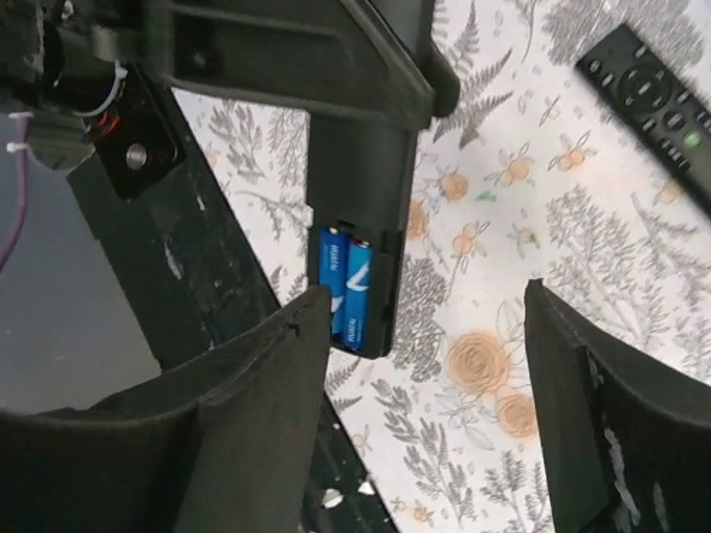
> What's the horizontal offset of the remote at (362,150) from the tool tip in this view?
2.2 cm left
> What's the horizontal offset of the batteries at (344,282) from the tool tip in this view?
3.1 cm left
> how far is the remote at (362,150) in front of gripper along the direction its pointing
5.3 cm
